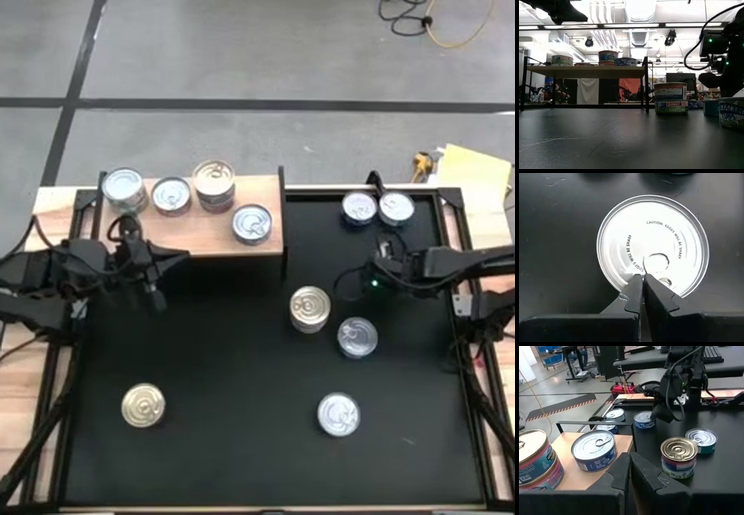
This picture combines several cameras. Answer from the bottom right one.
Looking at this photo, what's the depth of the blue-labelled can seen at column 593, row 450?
Estimated at 27.4 centimeters.

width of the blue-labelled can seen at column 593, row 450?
That'd be about 7.8 centimeters.

